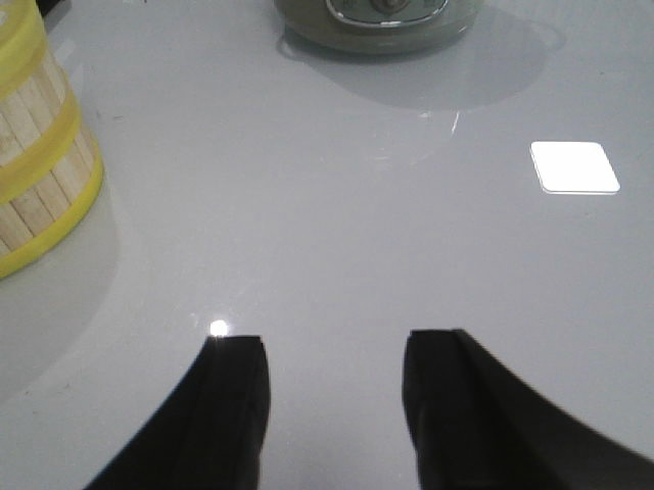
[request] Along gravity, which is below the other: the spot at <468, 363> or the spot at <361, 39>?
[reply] spot at <361, 39>
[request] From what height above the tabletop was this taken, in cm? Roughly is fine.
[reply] 29
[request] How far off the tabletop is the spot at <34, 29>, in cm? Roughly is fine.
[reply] 13
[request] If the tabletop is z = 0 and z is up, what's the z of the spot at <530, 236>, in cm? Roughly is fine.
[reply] 0
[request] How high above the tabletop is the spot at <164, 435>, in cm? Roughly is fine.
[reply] 21
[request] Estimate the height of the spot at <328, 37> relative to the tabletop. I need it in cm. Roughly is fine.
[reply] 3
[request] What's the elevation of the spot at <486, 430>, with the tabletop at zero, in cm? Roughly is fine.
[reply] 20
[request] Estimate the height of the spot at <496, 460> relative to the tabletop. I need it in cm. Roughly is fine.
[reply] 21
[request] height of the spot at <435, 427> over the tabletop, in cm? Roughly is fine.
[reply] 20
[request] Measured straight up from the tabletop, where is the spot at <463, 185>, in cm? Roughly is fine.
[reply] 0
